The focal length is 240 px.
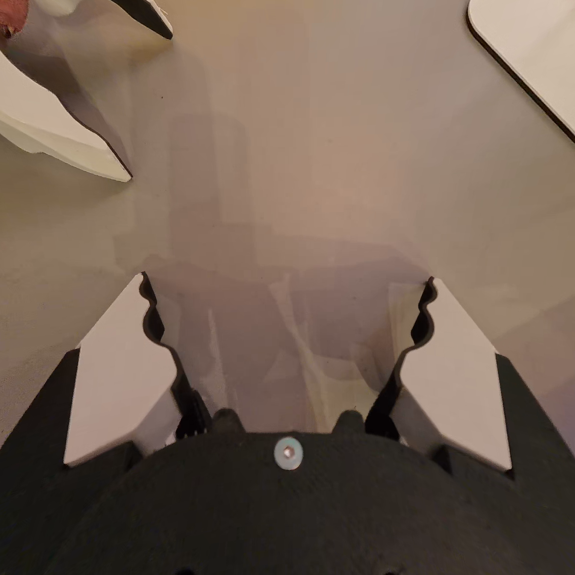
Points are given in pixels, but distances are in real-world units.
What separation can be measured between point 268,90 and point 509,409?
20.2cm

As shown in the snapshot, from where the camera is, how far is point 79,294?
0.451ft

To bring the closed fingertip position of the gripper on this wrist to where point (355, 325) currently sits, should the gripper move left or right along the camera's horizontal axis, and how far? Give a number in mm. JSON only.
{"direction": "right", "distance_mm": 38}

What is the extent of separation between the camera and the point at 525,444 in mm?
55

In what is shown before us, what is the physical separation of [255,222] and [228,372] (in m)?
0.088

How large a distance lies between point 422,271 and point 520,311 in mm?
58

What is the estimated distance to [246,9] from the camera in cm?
17.1

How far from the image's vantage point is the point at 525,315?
0.137 m

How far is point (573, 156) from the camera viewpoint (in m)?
0.153

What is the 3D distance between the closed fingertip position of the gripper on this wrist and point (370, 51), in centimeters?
15.8

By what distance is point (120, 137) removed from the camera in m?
0.154

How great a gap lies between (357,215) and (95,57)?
20.6 cm

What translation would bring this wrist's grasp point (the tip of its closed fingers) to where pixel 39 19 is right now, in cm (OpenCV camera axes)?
(-17.3, -17.2, 1.5)

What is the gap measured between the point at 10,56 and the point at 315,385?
0.292 m

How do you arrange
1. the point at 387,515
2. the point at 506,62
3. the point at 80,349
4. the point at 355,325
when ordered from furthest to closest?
the point at 506,62 → the point at 355,325 → the point at 80,349 → the point at 387,515

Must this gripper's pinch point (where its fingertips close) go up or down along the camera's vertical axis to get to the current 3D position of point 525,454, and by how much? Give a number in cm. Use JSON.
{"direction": "down", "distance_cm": 5.2}

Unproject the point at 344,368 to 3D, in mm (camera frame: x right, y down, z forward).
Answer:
(31, 44, 132)

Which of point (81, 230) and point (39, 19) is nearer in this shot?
point (81, 230)

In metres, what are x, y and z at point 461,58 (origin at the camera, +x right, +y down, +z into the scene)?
(0.119, -0.156, 0.165)

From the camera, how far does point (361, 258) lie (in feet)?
0.467

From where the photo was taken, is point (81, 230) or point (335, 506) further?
point (81, 230)

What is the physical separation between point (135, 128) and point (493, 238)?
0.232 metres

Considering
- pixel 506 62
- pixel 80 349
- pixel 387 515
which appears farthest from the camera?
pixel 506 62

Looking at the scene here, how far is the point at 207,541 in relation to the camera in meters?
0.039

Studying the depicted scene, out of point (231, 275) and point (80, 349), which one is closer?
point (80, 349)

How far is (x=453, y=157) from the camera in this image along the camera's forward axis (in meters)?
0.153

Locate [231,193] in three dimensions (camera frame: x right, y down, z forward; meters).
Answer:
(-0.035, -0.058, 0.149)
